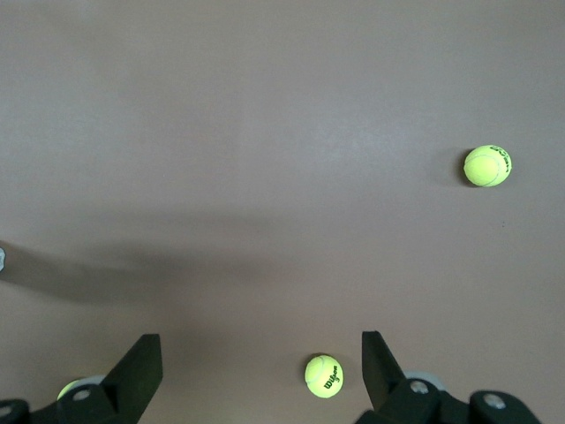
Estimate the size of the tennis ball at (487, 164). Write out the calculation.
True size ≈ 6.3 cm
Edge pixels: (481, 147), (494, 185)
Size in the image = sqrt((494 - 481)^2 + (185 - 147)^2) = 40 px
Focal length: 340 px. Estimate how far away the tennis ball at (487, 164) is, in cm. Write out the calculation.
Depth = focal length * true size / size in the image = 340 * 6.3 / 40 = 53.5 cm
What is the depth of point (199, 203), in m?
0.613
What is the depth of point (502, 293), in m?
0.611
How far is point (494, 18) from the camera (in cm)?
55.5
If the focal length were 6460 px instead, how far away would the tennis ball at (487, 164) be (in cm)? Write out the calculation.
Depth = focal length * true size / size in the image = 6460 * 6.3 / 40 = 1017.5 cm
